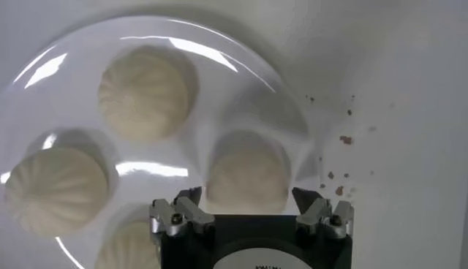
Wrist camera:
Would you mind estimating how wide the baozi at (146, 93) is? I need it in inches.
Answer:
3
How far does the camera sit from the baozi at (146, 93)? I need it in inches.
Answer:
8
